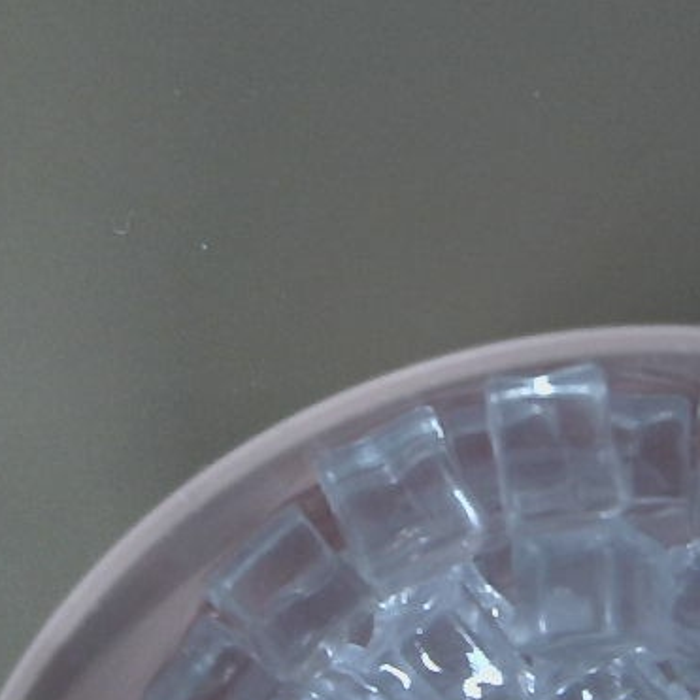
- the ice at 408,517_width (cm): 2.3
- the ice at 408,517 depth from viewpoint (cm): 15.8
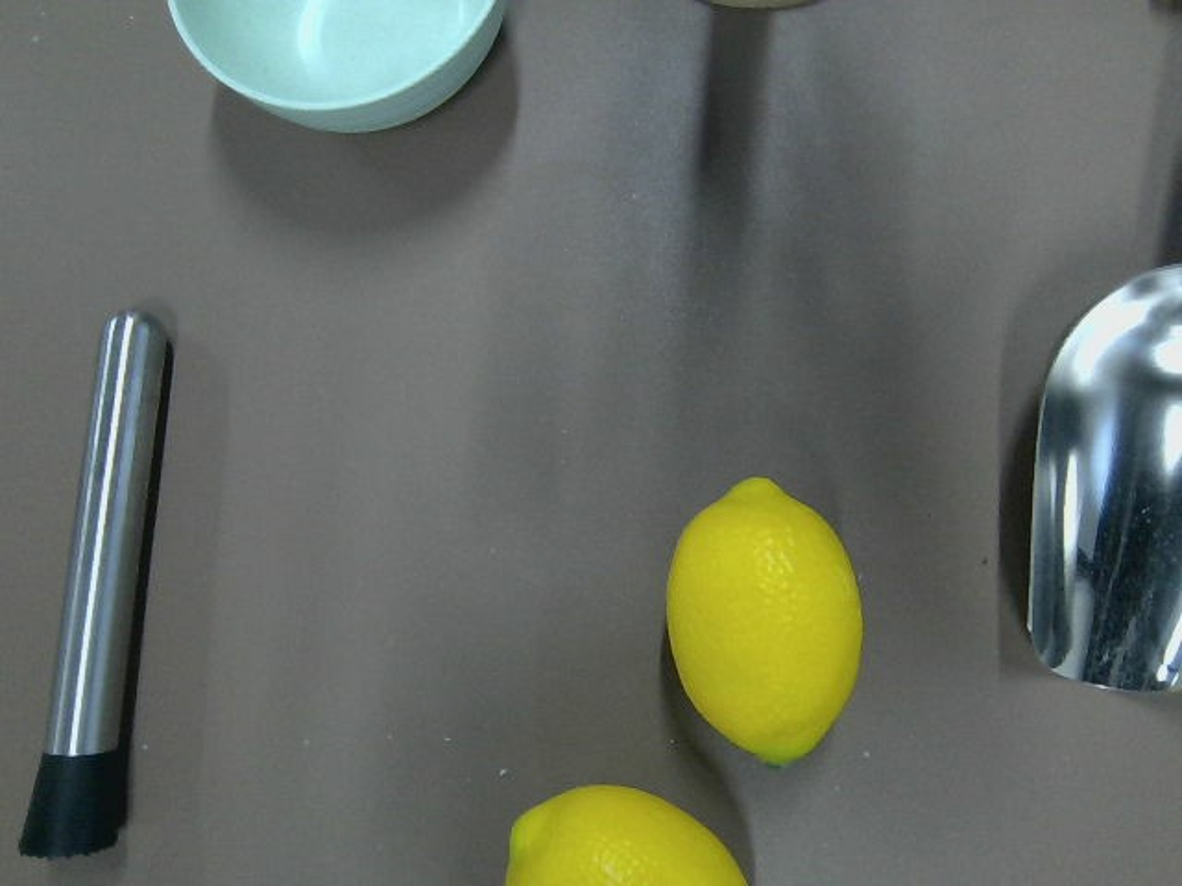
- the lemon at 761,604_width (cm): 7.3
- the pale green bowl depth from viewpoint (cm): 36.9
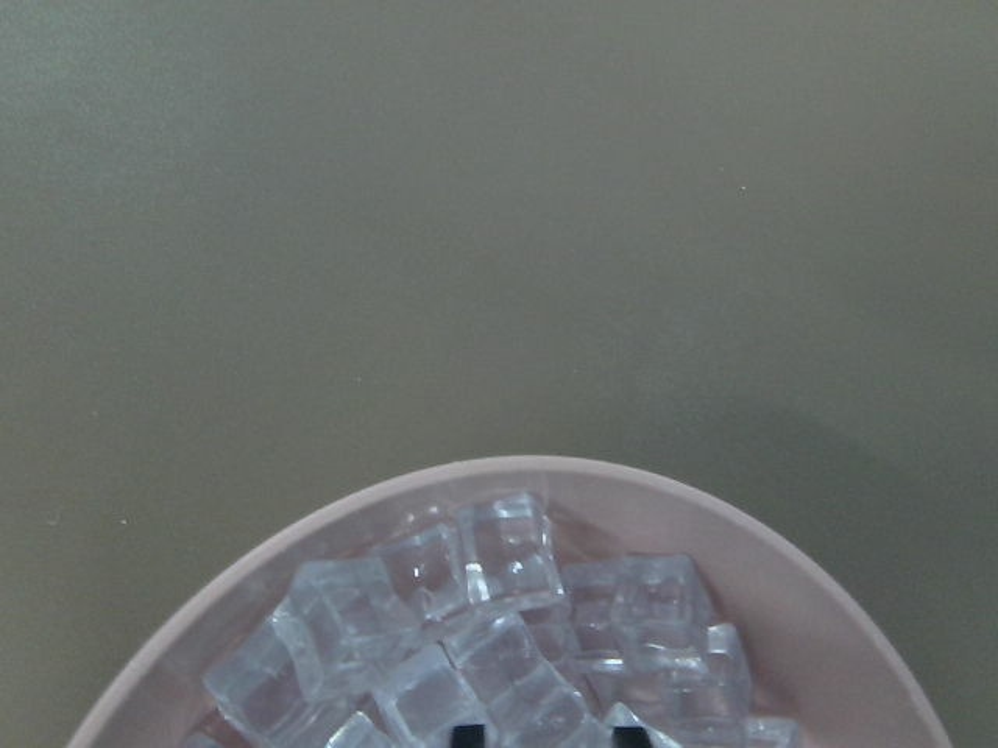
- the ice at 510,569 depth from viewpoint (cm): 18.7
